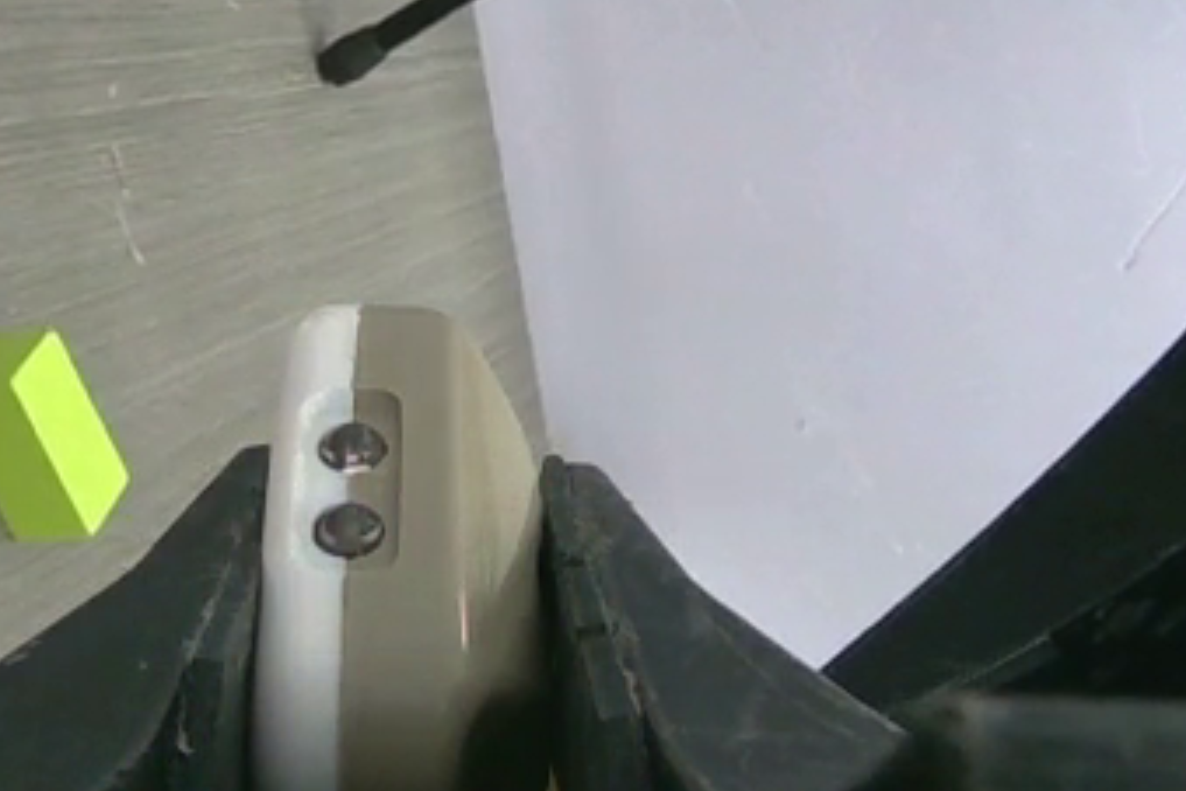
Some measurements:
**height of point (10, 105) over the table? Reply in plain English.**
Measured up from the table, point (10, 105) is at 0.0 centimetres.

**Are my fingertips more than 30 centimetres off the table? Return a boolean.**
False.

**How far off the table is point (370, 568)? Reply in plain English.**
Point (370, 568) is 20.8 centimetres above the table.

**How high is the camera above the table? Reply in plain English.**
The lens's height over the table is 25.3 centimetres.

